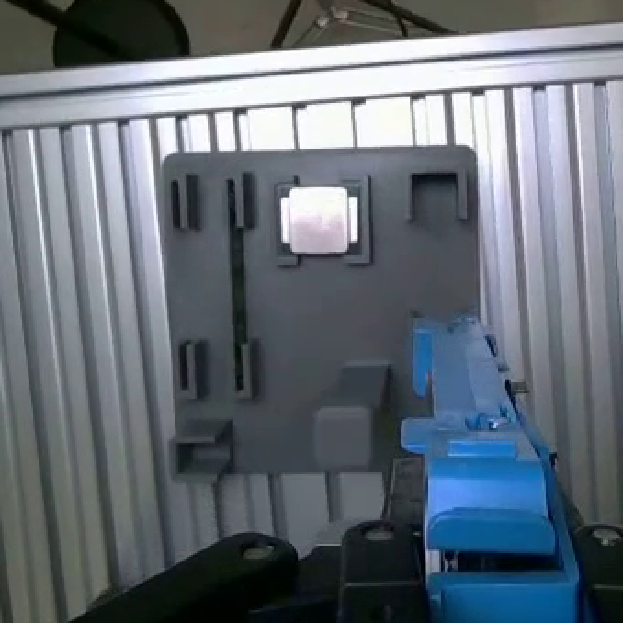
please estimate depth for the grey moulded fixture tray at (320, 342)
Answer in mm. 476 mm
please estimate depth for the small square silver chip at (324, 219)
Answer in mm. 459 mm
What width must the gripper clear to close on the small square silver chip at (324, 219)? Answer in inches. 1.7 in
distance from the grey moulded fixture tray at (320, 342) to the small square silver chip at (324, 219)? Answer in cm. 8.1 cm
